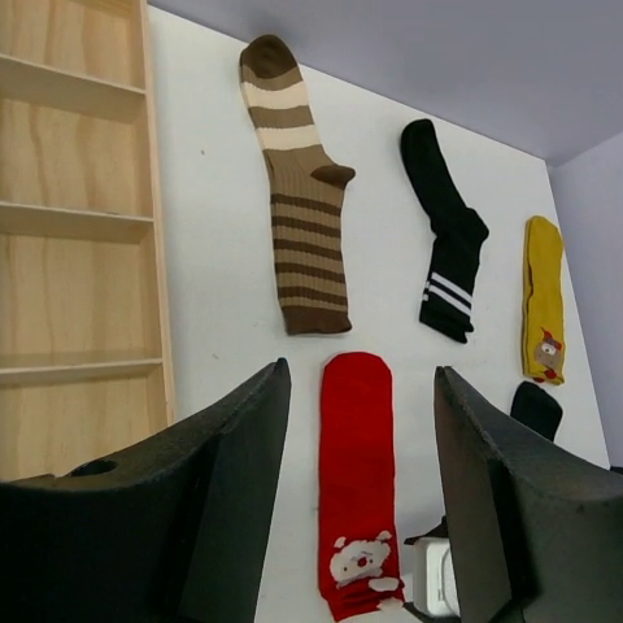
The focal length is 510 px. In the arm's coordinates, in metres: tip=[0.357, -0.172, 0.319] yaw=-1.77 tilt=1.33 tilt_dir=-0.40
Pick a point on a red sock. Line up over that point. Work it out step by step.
Red sock: at (361, 583)
Spot straight below the gripper: (115, 455)
Error right in the image ≈ 0.221 m
Error up in the image ≈ -0.095 m
Image right, in the arm's axes = (cos(yaw), sin(yaw)) = (cos(-1.77), sin(-1.77)) = (-0.198, -0.980)
Image up, in the arm's axes = (-sin(yaw), cos(yaw)) = (0.980, -0.198)
Move = error right × image right + error up × image up = 0.221 × (-0.198, -0.980) + (-0.095) × (0.980, -0.198) = (-0.137, -0.198) m
New position = tip + move = (0.357, -0.172) + (-0.137, -0.198) = (0.220, -0.370) m
Length of the move = √((-0.137)² + (-0.198)²) = 0.241 m
Lined up already (within 0.02 m)? 0.241 ≥ 0.02, so no
